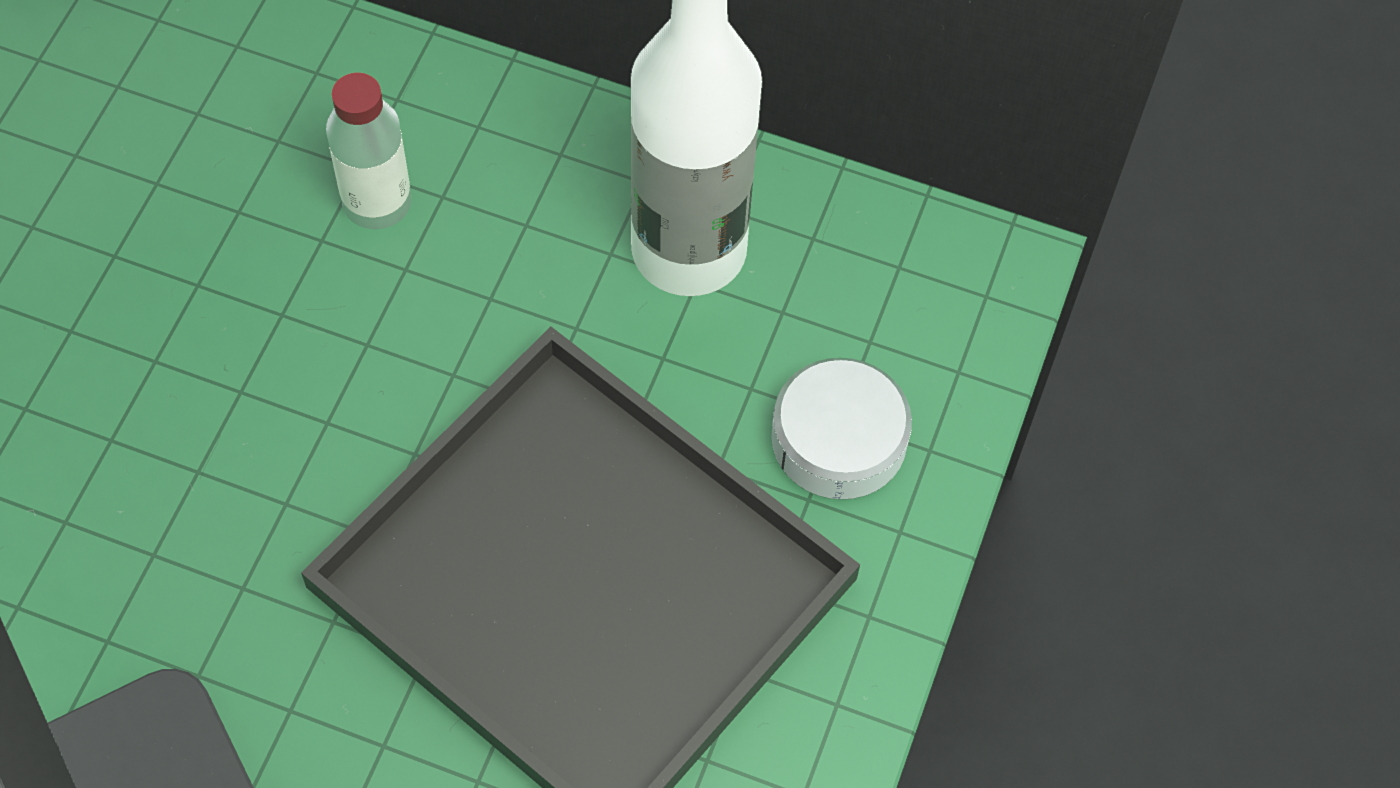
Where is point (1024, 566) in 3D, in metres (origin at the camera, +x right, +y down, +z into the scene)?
(0.343, 0.182, 2.344)

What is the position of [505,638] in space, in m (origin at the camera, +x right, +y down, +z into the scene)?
(-0.116, 0.146, 1.321)

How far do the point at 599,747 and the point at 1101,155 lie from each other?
2.575 ft

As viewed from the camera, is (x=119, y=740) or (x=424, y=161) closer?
(x=119, y=740)

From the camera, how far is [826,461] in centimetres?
134.5

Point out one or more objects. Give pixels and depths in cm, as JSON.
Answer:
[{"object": "bottle", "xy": [367, 153], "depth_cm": 137.5}, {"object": "tray", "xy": [581, 577], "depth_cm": 134.0}]

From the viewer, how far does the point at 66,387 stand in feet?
4.571

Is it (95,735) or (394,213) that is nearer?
(95,735)

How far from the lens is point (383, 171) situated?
1397 millimetres

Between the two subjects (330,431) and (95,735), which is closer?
(95,735)

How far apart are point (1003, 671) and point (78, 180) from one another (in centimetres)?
117.9

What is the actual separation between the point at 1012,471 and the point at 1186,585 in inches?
8.56

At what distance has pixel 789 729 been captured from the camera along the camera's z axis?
51.31 inches

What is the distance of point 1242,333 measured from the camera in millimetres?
2481

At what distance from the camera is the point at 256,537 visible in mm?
1350

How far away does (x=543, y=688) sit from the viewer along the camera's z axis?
1308 millimetres

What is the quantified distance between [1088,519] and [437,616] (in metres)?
1.191

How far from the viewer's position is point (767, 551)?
1.352m
